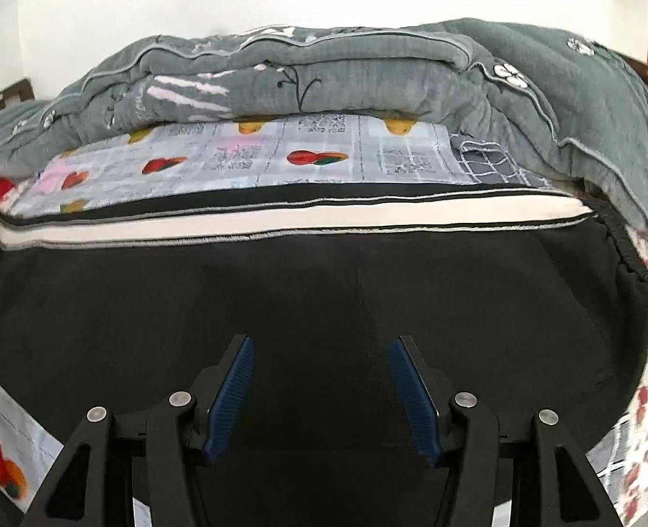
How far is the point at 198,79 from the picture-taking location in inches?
16.18

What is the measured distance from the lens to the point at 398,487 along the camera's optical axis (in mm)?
111

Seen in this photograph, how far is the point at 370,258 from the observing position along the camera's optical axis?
212 millimetres

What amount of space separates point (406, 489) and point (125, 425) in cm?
12.5

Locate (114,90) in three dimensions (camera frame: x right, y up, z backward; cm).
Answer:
(-47.2, 39.2, -46.1)

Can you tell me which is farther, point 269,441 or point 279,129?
point 279,129

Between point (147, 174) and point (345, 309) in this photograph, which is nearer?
point (345, 309)

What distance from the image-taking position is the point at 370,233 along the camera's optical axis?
238mm

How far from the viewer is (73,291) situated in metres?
0.20

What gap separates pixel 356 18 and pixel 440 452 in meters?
0.80

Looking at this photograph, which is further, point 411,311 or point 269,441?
point 411,311

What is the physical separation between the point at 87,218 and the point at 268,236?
0.831 ft

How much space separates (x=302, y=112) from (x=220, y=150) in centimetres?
15.1

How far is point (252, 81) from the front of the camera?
40.3 cm

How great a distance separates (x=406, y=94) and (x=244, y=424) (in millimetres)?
466

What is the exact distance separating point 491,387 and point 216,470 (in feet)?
0.52

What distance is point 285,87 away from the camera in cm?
40.4

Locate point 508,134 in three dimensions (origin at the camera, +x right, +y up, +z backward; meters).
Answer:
(0.294, 0.206, -0.376)

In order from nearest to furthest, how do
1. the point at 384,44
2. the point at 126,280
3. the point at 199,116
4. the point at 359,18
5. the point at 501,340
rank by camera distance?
1. the point at 501,340
2. the point at 126,280
3. the point at 384,44
4. the point at 199,116
5. the point at 359,18

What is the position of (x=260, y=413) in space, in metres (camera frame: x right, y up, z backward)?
(-0.033, -0.079, -0.140)

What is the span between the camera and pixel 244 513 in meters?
0.10

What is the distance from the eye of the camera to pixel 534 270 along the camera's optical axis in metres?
0.19

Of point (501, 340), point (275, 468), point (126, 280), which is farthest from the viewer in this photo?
point (126, 280)
